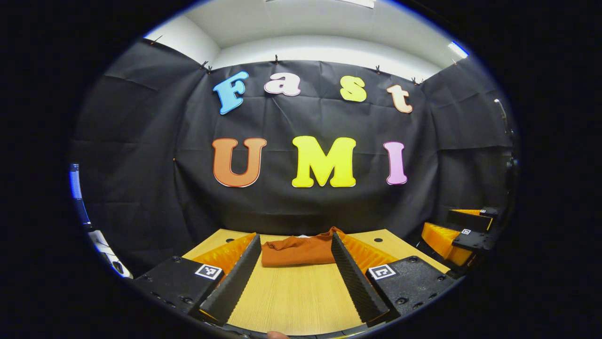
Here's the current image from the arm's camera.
**So how far away from us is pixel (197, 221) in this picture (centimeters)? Tell me briefly.**
80.9 centimeters, roughly.

**So how far away from us is pixel (287, 100) in this picture (centimeters)? Tell me briefly.**
83.4 centimeters, roughly.

**So how far away from us is pixel (199, 186) in this picture (centimeters)? Tell me briefly.**
80.6 centimeters, roughly.

**So how far away from us is pixel (331, 117) in this picture (centimeters)? Tell me briefly.**
84.3 centimeters, roughly.

**So how far away from us is pixel (329, 187) in this picture (centimeters)? Tell me briefly.**
83.3 centimeters, roughly.

**So how far away from us is pixel (394, 174) in this picture (centimeters)? Tell me briefly.**
83.2 centimeters, roughly.

**What distance separates pixel (285, 159) from the camera (centimeters)? Tell me briefly.**
84.7 centimeters from the camera.

